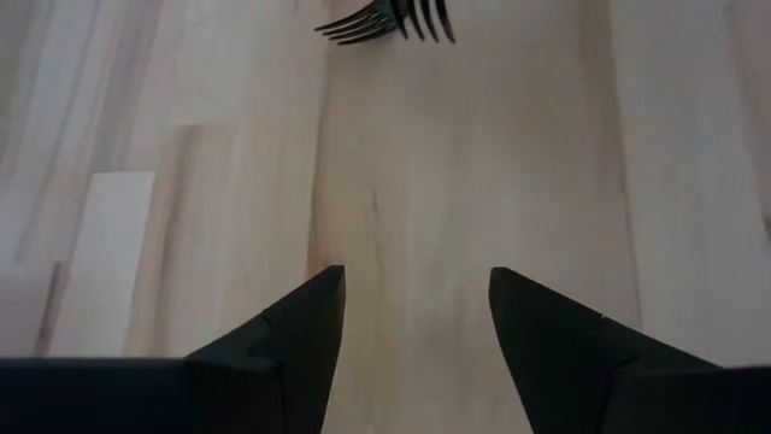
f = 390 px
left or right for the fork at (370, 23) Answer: Left, that's it.
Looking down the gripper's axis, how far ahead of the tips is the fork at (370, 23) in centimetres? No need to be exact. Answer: Close to 13 centimeters.
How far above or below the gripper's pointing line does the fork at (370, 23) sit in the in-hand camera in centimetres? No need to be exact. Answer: Just 8 centimeters up.
